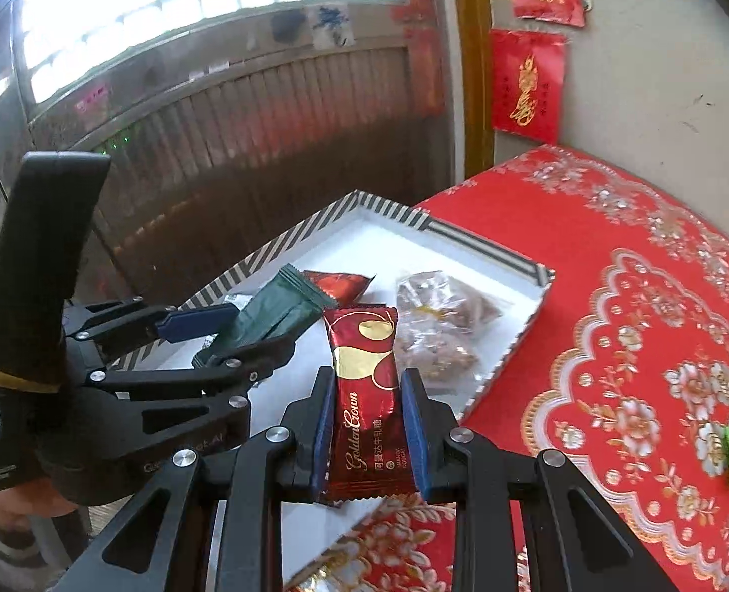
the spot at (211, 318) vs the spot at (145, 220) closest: spot at (211, 318)
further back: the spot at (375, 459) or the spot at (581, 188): spot at (581, 188)
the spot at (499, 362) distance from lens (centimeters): 16.3
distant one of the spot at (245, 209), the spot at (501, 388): spot at (245, 209)
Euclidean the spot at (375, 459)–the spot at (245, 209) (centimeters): 44.7
